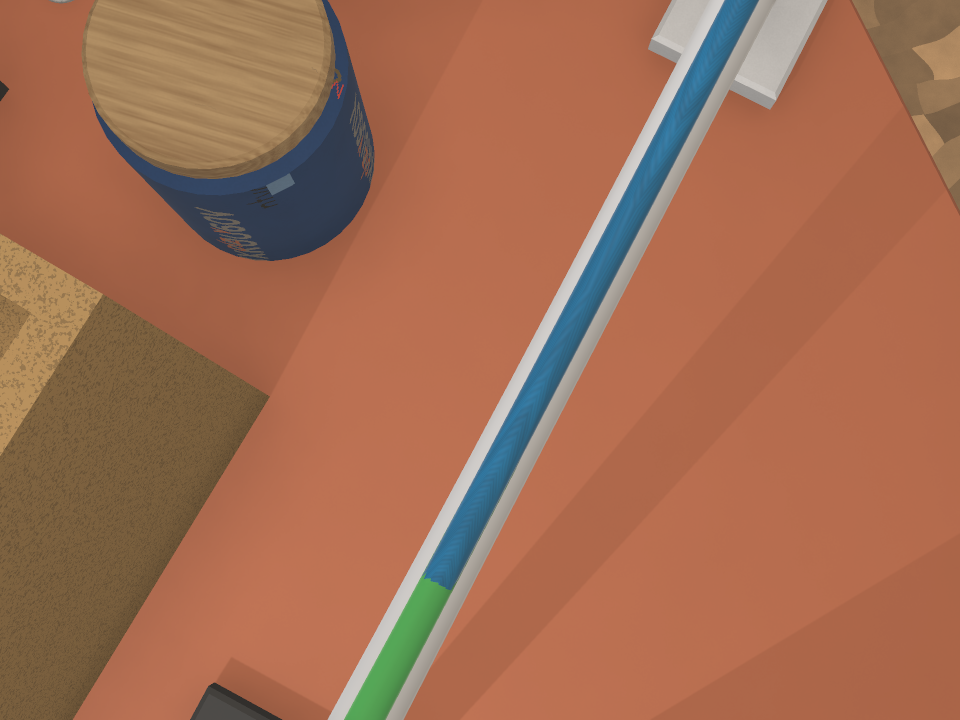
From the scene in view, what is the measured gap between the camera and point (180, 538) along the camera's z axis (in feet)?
1.588

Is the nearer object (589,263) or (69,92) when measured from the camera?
(589,263)

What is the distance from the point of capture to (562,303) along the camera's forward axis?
0.850 ft

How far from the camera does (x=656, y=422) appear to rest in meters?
0.495

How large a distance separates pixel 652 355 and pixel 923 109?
0.987m

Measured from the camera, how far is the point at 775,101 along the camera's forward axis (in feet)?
1.642

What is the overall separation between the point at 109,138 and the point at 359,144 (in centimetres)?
9.4

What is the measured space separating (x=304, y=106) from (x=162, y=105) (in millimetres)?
45

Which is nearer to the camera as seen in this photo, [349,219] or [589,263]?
[589,263]

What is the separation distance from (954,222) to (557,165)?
167 mm

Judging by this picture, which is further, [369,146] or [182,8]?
[369,146]

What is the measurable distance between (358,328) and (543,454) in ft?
0.301

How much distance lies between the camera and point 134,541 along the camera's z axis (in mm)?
421

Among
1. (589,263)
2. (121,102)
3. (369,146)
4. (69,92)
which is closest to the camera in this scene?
(589,263)

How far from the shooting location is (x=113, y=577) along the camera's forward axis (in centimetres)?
42.1

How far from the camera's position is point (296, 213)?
0.443 meters

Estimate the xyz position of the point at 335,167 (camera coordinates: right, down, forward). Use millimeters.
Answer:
(-52, -69, 433)

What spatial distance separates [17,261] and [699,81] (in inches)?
6.24

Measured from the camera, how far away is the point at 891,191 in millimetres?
508

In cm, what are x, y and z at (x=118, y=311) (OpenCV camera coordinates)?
(-8.7, -1.2, 29.3)

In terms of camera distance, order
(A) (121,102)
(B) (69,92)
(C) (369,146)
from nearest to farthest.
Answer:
(A) (121,102), (C) (369,146), (B) (69,92)

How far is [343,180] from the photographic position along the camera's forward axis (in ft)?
1.485

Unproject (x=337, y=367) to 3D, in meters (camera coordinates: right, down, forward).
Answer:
(-0.058, 0.003, 0.498)
